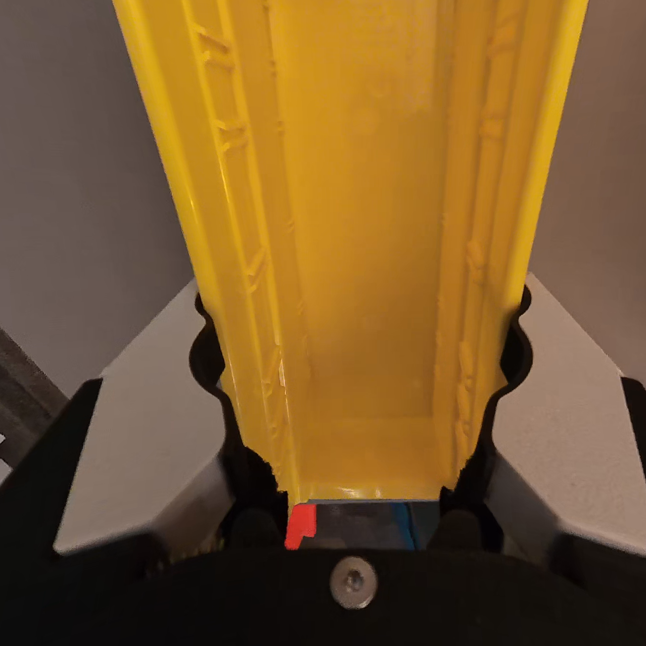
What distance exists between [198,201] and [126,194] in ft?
0.672

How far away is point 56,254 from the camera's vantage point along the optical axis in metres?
0.330

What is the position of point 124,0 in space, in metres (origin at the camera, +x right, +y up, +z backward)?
(-0.041, 0.068, -0.086)

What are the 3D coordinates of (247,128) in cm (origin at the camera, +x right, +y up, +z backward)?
(-2.5, 6.9, -14.1)

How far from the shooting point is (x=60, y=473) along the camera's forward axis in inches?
2.93

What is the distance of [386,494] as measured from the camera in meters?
0.224

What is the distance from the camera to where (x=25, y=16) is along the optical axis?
0.753 ft

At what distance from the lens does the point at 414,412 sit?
25.1 cm

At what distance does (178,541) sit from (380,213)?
0.164 meters

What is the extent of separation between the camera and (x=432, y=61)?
0.158 m

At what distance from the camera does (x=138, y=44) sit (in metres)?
0.090

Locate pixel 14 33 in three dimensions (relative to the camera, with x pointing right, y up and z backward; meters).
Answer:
(-0.170, 0.162, -0.237)

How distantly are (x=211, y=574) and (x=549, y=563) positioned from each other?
0.050m

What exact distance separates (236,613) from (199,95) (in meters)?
0.116

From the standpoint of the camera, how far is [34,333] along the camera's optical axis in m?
0.392

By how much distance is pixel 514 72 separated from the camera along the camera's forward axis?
3.91 inches

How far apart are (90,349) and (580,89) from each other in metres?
0.419
